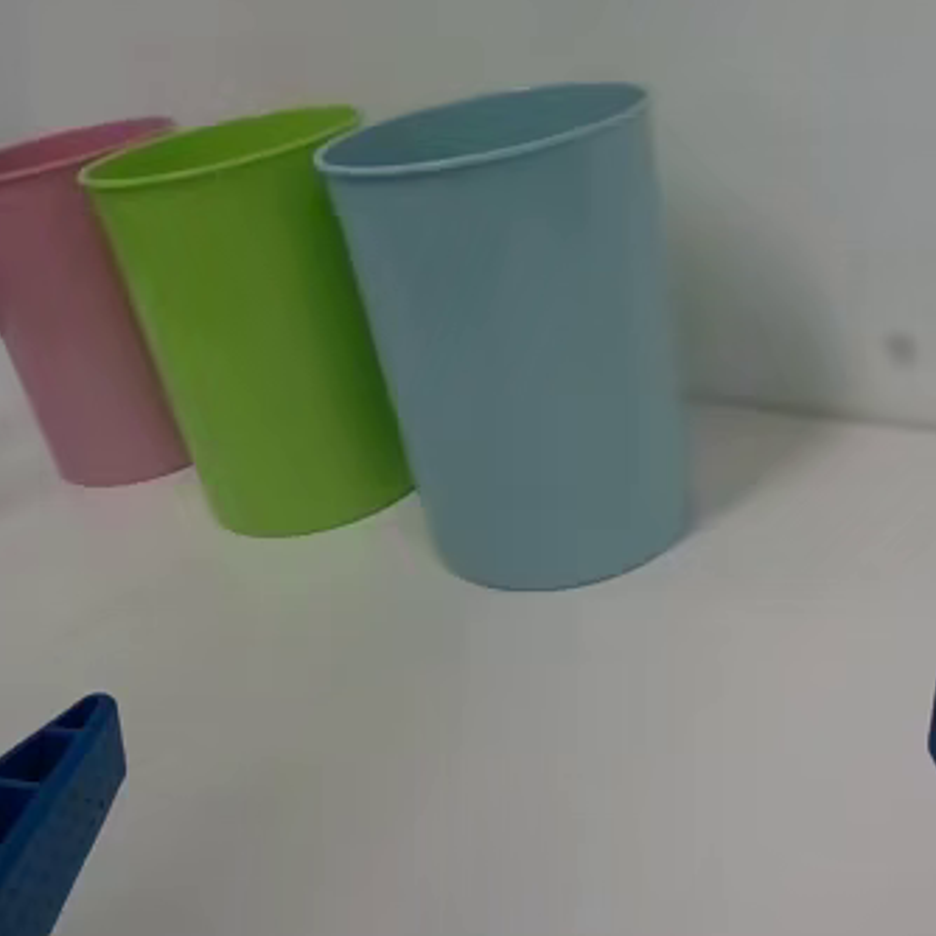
Suppose the image is mirrored so that its left and right trade places. Is the pink bin near (35, 248) then on the left or right side?
(A) left
(B) right
B

To move the pink bin near (35, 248) farther from the middle of the picture, which way would it have to go, left or right?
(A) left
(B) right
A

